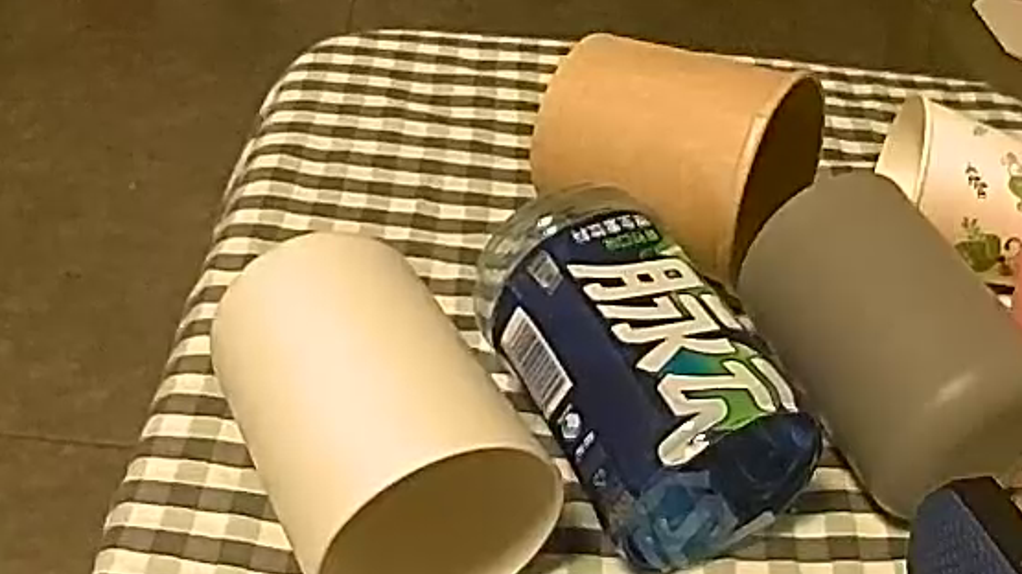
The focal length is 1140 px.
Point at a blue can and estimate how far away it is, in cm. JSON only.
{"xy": [650, 376], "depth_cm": 29.1}
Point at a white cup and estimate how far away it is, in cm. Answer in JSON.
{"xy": [383, 431], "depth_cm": 26.7}
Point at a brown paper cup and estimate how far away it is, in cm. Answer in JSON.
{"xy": [678, 137], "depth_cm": 38.3}
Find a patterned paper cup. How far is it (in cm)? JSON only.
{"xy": [963, 170], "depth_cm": 39.0}
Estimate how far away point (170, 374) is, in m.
0.37
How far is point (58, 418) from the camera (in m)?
1.00
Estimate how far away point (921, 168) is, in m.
0.39
